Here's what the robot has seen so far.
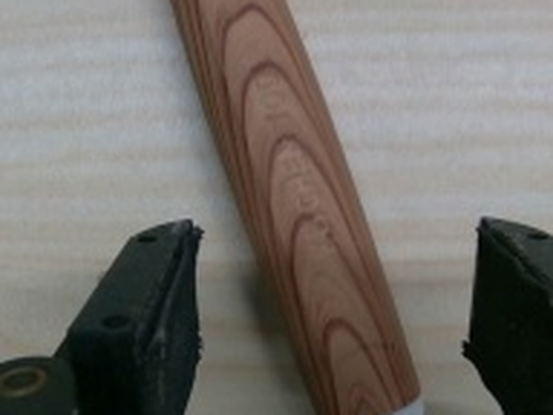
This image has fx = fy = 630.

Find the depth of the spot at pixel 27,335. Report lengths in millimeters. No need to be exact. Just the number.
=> 139
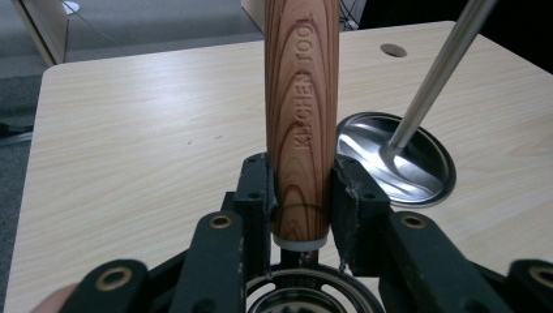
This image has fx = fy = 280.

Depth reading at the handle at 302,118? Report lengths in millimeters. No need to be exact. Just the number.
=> 94
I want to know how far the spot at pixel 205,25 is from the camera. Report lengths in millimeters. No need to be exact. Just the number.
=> 2039
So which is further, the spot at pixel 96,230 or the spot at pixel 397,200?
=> spot at pixel 397,200
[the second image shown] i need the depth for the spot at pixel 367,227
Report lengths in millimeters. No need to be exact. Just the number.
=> 79
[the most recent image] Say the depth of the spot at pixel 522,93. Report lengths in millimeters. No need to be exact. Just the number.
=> 473
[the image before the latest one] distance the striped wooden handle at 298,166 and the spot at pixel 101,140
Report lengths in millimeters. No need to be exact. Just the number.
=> 48
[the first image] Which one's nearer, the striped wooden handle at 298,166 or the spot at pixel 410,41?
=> striped wooden handle at 298,166
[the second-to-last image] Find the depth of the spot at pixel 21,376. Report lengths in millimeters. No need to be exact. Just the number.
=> 68
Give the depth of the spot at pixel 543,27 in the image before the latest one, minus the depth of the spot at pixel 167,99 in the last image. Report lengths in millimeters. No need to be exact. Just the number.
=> -213
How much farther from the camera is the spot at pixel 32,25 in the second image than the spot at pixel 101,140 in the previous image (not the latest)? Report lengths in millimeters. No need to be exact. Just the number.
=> 1206
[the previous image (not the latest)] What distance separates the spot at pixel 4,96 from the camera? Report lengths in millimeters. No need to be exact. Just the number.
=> 143
